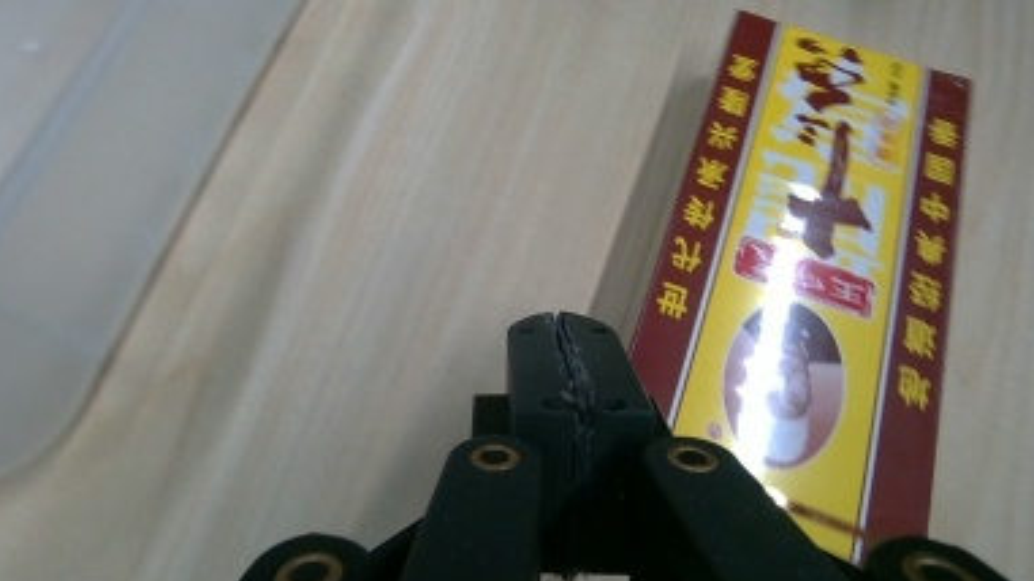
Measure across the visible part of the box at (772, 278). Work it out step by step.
Real size: about 5.7 cm
Opposite edges: (664, 246), (945, 329)
Size in pixels = sqrt((945 - 664)^2 + (329 - 246)^2) = 293 px
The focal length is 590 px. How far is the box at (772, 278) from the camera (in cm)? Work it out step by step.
Depth = focal length * real size / size in pixels = 590 * 5.7 / 293 = 11.5 cm
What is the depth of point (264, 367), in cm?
13.3
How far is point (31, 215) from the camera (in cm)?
14.4
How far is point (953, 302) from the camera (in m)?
0.146
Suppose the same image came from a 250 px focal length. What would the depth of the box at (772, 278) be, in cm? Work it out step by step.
Depth = focal length * real size / size in pixels = 250 * 5.7 / 293 = 4.9 cm
